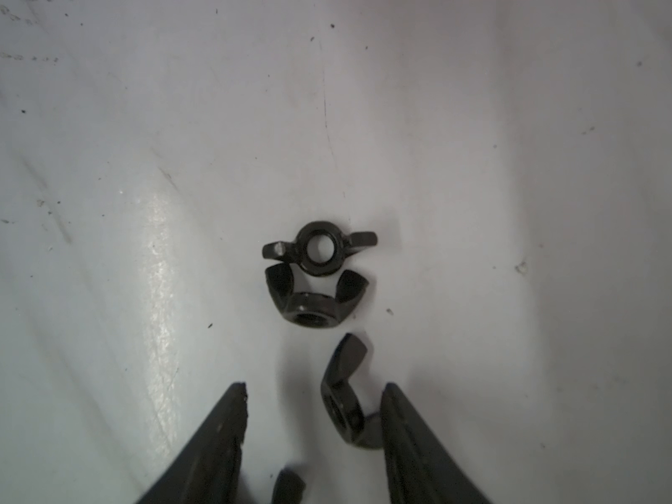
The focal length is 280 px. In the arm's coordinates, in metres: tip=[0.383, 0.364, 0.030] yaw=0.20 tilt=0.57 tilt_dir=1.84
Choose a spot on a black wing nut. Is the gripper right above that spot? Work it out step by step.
Black wing nut: pixel (343, 393)
Going straight down, the gripper lands at: (316, 385)
Error right in the image ~ 0.010 m
Error up in the image ~ 0.003 m
Image right, in the arm's axes = (cos(yaw), sin(yaw)) = (cos(0.20), sin(0.20)) = (0.980, 0.199)
Image up, in the arm's axes = (-sin(yaw), cos(yaw)) = (-0.199, 0.980)
Move = error right * image right + error up * image up = 0.010 * (0.980, 0.199) + 0.003 * (-0.199, 0.980) = (0.009, 0.005) m
Target = tip + move = (0.383, 0.364) + (0.009, 0.005) = (0.392, 0.369) m
Distance to move = sqrt(0.009**2 + 0.005**2) = 0.010 m
Lined up (within 0.02 m)? 0.010 < 0.02, so yes
